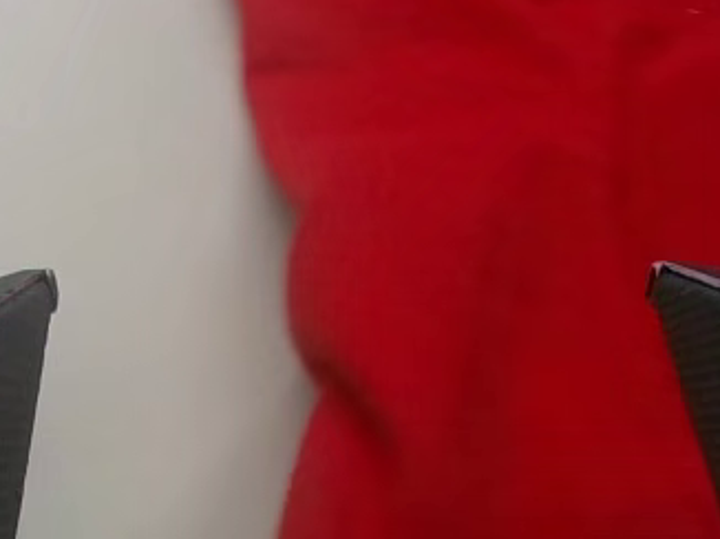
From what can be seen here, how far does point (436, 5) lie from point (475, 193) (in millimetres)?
64

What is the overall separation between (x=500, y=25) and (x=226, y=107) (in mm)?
71

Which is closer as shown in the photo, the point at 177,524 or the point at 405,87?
the point at 177,524

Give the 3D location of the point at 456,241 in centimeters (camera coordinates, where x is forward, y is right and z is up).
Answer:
(16.0, 1.7, 0.5)

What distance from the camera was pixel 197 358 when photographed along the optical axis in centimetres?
16.2

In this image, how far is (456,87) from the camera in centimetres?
19.6

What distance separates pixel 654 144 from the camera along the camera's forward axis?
20.5cm

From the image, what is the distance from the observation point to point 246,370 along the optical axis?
0.16m

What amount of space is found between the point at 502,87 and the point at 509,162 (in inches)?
1.12

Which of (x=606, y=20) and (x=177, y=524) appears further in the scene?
(x=606, y=20)

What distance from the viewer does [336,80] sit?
7.98 inches

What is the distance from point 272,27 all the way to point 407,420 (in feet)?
0.41

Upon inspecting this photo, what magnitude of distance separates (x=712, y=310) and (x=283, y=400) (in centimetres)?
8.0

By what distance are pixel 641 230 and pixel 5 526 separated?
132mm

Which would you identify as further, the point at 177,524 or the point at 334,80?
the point at 334,80

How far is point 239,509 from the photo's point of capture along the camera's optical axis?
5.49 inches

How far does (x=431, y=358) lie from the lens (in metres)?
0.14

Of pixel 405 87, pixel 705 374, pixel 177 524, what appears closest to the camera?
pixel 705 374

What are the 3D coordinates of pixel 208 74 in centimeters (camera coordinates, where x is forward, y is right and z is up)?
(23.4, -4.2, 5.4)

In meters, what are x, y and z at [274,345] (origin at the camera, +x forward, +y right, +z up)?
(0.164, -0.016, -0.014)

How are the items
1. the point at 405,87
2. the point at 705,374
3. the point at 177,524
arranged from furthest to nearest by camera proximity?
the point at 405,87 > the point at 177,524 > the point at 705,374

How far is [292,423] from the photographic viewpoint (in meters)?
0.15

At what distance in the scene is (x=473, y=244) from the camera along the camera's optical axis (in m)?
0.16
